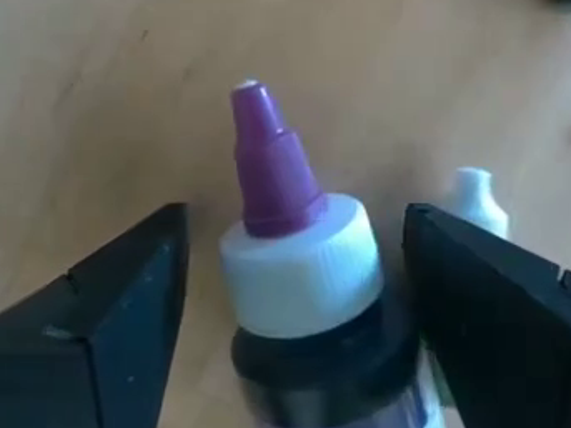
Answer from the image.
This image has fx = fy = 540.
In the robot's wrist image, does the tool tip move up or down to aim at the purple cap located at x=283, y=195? up
